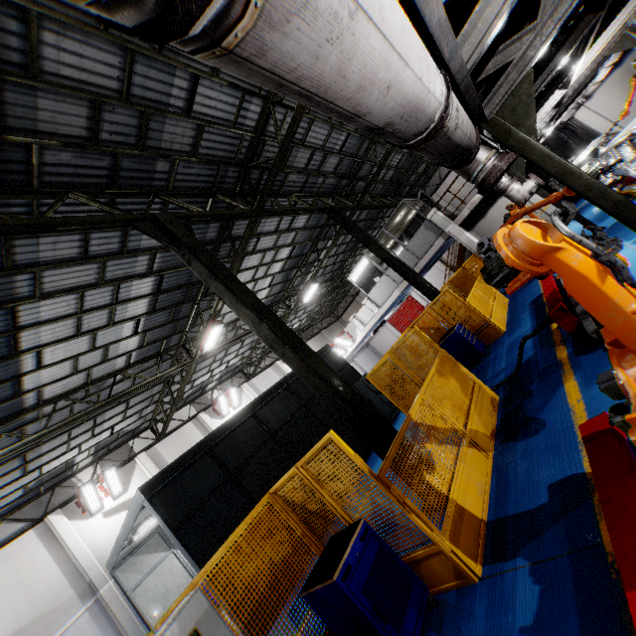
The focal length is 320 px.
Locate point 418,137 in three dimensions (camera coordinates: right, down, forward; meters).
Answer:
(0.70, -1.25, 2.21)

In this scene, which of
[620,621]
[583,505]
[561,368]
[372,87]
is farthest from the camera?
[561,368]

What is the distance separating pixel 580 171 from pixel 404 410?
5.98 metres

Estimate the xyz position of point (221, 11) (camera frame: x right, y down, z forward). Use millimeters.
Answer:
(-224, -708, 734)

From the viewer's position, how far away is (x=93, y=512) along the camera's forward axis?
1468 centimetres

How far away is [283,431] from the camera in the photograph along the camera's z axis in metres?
11.3

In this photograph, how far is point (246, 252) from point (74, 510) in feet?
46.6

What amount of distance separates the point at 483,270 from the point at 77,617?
19009 millimetres

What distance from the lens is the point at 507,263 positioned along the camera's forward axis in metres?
2.14

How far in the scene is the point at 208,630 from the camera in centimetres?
314

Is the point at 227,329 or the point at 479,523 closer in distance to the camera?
the point at 479,523

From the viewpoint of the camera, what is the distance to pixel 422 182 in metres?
26.9

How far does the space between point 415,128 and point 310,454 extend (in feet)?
12.6

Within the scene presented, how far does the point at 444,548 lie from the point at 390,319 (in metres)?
30.6

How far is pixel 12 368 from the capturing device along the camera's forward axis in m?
8.48

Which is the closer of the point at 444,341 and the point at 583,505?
the point at 583,505

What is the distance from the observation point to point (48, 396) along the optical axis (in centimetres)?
1030

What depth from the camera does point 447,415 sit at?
17.5 ft

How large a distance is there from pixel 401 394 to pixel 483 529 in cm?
397

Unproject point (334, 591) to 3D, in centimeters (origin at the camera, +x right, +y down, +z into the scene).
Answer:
(18, 296, 343)

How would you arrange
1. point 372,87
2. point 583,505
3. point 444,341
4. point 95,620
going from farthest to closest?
point 95,620 → point 444,341 → point 583,505 → point 372,87

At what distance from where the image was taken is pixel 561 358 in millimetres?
5758

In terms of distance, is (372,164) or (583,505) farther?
(372,164)
